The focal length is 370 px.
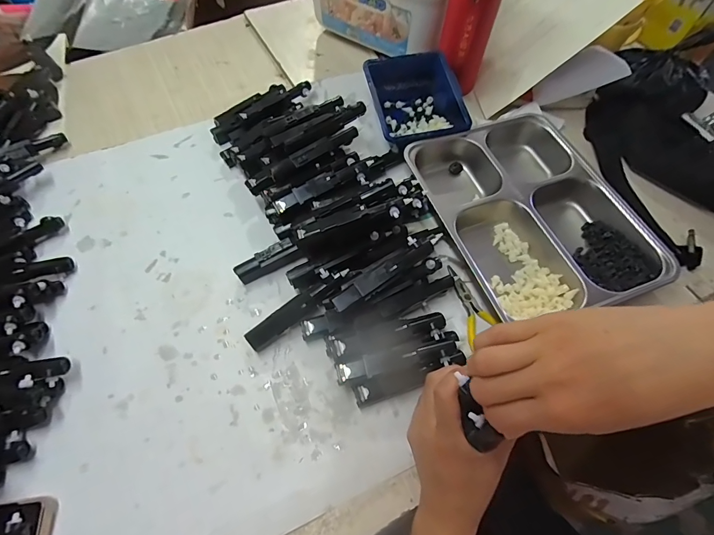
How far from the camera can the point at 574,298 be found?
1.276ft

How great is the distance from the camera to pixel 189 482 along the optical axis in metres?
0.339

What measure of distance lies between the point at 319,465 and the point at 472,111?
519 mm

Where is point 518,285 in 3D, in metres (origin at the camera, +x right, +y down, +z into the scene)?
(0.182, 0.020, 0.417)

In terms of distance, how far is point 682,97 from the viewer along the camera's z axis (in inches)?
19.93

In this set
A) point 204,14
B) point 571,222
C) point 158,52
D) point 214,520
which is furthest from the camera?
point 204,14

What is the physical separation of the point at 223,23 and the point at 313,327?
60.6 centimetres

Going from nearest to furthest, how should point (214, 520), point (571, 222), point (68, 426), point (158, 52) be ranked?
1. point (214, 520)
2. point (68, 426)
3. point (571, 222)
4. point (158, 52)

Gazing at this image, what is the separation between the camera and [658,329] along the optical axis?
19.1cm

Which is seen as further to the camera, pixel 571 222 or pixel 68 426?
pixel 571 222

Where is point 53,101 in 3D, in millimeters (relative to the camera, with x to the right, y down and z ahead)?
(-468, -257, 570)

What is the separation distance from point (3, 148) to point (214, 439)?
1.632ft

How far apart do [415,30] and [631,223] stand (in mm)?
394

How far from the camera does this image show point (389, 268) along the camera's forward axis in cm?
37.2

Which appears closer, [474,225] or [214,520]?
[214,520]

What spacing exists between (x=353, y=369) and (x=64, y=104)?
2.014 ft

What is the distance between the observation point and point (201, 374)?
1.275 ft

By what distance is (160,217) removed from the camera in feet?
1.572

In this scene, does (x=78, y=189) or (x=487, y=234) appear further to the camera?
(x=78, y=189)

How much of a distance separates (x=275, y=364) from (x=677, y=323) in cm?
33.1

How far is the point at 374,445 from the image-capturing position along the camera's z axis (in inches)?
13.86

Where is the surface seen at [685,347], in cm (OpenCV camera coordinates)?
(16.8, 4.1, 18.8)

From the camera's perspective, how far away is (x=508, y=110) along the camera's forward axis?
1.787ft
